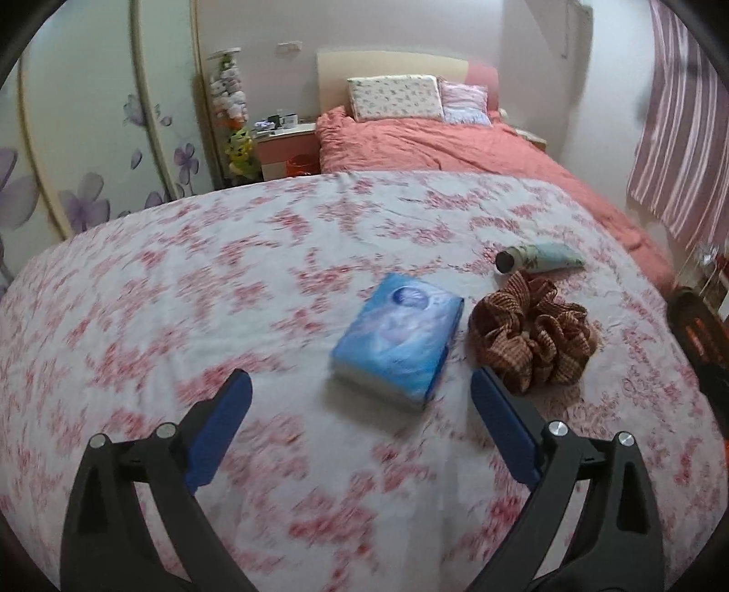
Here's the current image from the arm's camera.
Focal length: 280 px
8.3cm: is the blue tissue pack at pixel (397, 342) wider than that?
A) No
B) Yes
A)
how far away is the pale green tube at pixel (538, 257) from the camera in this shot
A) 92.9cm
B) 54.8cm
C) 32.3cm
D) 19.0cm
D)
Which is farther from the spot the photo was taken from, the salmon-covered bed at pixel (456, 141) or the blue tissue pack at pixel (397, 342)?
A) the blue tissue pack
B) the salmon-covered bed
B)
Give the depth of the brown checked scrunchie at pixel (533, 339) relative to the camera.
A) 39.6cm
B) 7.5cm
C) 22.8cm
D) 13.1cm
D)
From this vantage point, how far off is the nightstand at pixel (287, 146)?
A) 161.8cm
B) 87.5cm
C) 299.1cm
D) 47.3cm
A)
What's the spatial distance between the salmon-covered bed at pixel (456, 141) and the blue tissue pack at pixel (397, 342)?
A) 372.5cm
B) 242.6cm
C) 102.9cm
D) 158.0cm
D)
